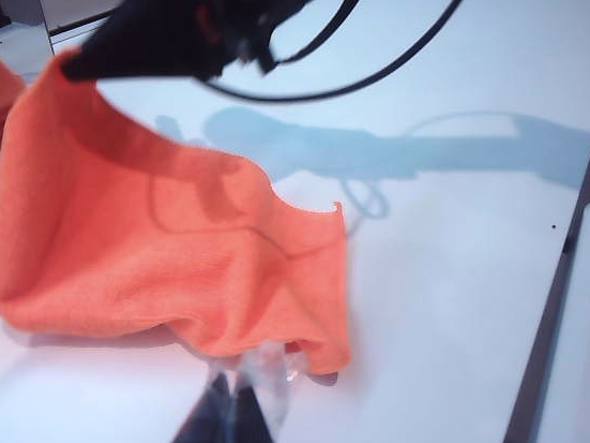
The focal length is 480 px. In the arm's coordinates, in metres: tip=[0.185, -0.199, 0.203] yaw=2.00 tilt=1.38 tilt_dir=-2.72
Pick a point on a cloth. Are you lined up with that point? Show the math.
Cloth: at (132, 231)
Where the gripper would land if it went straight down: below the picture
Offset right in the picture ≈ -0.080 m
Offset up in the picture ≈ 0.178 m
Picture right, in the arm's axes = (cos(yaw), sin(yaw)) = (cos(2.00), sin(2.00)) = (-0.416, 0.909)
Picture up, in the arm's axes = (-sin(yaw), cos(yaw)) = (-0.909, -0.416)
Move = offset right * picture right + offset up * picture up = -0.080 * (-0.416, 0.909) + 0.178 * (-0.909, -0.416) = (-0.129, -0.147) m
Target = tip + move = (0.185, -0.199) + (-0.129, -0.147) = (0.056, -0.346) m
Distance to move = sqrt((-0.129)^2 + (-0.147)^2) = 0.196 m
Lined up (within 0.02 m)? 0.196 >= 0.02, so no
